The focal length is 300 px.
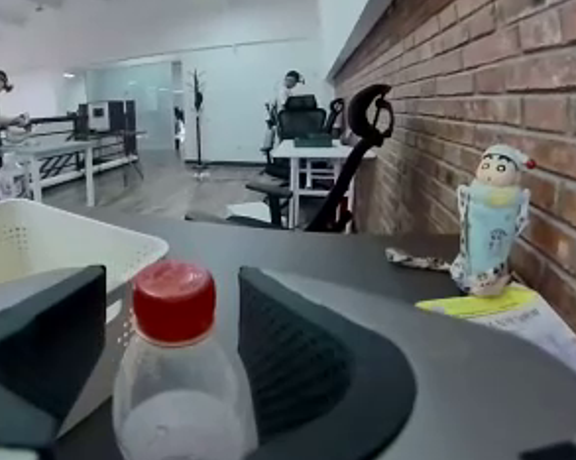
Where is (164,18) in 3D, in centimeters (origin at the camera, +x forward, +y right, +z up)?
(405.6, -200.0, 374.3)

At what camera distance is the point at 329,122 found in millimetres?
3223

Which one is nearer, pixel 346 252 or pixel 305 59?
pixel 346 252

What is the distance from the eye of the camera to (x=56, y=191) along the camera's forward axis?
3.206 m

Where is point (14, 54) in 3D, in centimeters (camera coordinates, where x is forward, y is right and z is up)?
(330.3, -512.5, 314.2)

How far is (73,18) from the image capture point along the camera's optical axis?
378.8 centimetres

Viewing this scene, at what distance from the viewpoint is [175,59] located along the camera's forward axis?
14.478 feet

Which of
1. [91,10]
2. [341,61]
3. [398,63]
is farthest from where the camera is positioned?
[91,10]

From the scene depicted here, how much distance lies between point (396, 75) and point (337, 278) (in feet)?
3.517

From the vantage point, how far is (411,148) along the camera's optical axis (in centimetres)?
116.7

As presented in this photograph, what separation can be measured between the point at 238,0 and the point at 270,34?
83.1 centimetres

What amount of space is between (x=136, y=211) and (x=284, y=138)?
1.771 m

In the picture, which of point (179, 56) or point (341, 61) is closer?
point (341, 61)

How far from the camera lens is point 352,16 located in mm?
1297

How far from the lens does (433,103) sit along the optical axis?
0.906 meters

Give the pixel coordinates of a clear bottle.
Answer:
(175, 431)

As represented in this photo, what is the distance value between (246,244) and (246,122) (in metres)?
4.564

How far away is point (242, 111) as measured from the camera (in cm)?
474.3
